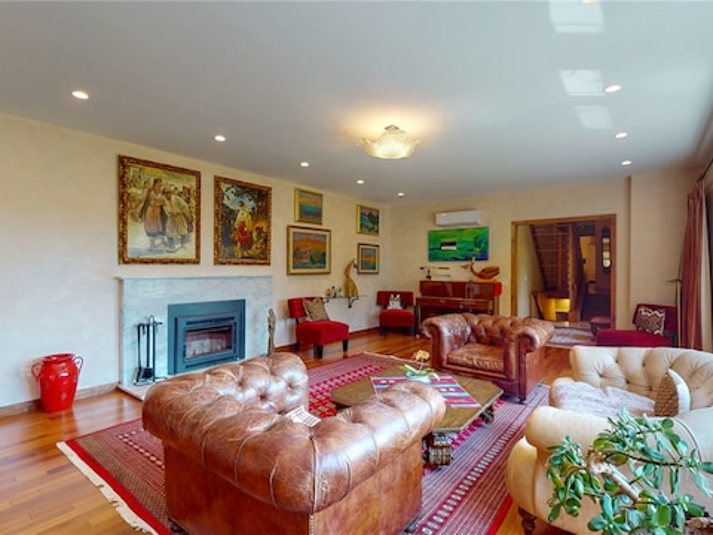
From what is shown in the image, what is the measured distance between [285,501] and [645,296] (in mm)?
6265

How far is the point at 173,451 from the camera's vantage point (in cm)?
183

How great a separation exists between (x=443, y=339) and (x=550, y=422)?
245 centimetres

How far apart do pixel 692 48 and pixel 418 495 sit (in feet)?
10.3

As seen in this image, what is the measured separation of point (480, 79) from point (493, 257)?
4.71 m

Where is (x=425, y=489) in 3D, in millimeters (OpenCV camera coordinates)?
(426, 1369, 2274)

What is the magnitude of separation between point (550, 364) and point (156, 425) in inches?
200

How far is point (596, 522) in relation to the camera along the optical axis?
737 millimetres

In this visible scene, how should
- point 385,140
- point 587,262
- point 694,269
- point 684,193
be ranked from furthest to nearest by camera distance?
point 587,262 > point 684,193 > point 694,269 > point 385,140

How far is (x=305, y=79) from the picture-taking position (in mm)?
2722

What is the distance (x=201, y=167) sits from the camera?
4.89 metres

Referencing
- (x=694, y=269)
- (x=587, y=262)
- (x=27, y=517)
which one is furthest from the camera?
(x=587, y=262)

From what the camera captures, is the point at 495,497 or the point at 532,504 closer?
the point at 532,504

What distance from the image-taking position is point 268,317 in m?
5.50

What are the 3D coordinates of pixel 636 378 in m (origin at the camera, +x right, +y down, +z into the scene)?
(2.17, 0.86, 2.86)

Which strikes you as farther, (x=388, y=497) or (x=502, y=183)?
(x=502, y=183)

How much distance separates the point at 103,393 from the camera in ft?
13.0

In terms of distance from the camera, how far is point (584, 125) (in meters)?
3.59

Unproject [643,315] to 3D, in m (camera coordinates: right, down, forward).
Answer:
(4.00, 0.67, 5.13)

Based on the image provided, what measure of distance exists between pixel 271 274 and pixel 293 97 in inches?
130

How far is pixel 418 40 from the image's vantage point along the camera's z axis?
7.43 feet

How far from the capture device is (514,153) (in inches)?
176

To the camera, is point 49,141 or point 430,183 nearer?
point 49,141
